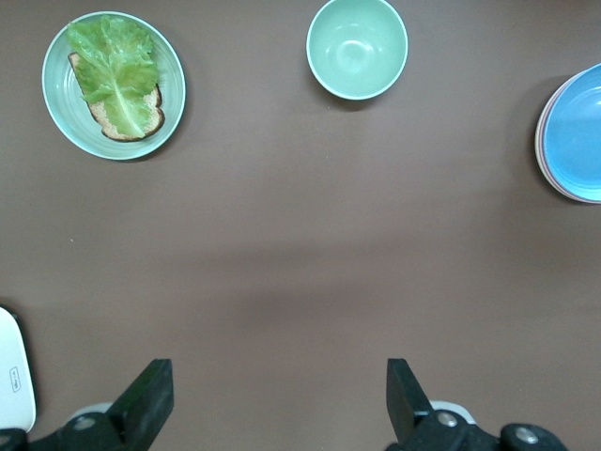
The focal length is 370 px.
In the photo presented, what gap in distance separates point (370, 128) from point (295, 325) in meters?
0.332

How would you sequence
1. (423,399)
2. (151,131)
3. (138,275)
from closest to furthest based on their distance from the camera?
(423,399) → (151,131) → (138,275)

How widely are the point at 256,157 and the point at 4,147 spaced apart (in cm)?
38.1

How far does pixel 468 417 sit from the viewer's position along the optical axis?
61.9 cm

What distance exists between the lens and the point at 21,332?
1.936 feet

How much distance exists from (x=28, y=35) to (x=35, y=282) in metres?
0.370

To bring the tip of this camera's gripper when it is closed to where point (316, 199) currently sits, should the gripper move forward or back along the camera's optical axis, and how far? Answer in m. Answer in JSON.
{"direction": "forward", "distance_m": 0.397}

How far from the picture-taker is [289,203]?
1.842ft

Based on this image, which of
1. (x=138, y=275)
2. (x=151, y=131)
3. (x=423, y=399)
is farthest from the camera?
(x=138, y=275)

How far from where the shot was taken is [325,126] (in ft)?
1.788

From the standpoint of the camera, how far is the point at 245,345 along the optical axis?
598mm

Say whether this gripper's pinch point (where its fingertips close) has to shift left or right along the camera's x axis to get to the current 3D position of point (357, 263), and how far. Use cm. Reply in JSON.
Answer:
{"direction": "right", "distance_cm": 9.6}

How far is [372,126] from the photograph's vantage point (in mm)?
546

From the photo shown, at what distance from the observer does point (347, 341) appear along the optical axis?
1.963ft

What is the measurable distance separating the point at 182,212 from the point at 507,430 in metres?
0.530

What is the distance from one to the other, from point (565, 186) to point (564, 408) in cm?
38.5

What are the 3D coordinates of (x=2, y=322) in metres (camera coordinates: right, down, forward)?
(-0.465, 0.144, 0.558)

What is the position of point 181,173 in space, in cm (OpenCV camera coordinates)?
(-18.5, -8.6, 55.3)

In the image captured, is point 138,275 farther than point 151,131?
Yes

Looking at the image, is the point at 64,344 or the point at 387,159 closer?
the point at 387,159

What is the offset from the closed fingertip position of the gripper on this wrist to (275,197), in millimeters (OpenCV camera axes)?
(-32, -111, 395)

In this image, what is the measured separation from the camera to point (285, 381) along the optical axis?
608mm

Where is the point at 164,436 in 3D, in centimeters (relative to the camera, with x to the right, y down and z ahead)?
(-24.0, 35.7, 62.4)

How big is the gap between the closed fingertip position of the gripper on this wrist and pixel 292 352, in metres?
0.458

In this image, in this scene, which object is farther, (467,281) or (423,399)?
(467,281)

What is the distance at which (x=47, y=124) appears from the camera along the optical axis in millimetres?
540

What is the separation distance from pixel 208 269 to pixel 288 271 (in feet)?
0.415
